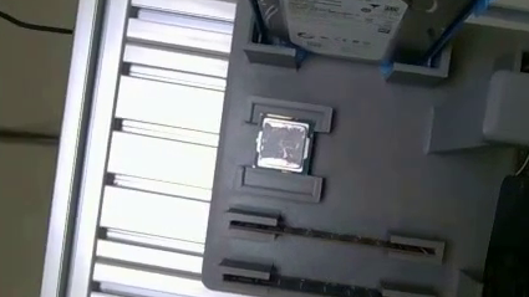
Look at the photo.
Could the gripper sweep through the whole left half of the photo and hit the part of the grey parts holder at pixel (377,229)?
Answer: no
The grey parts holder at pixel (377,229) should sit in the middle of the final image. Adding canvas is not allowed, only trimming: which side, left or right?
Answer: left
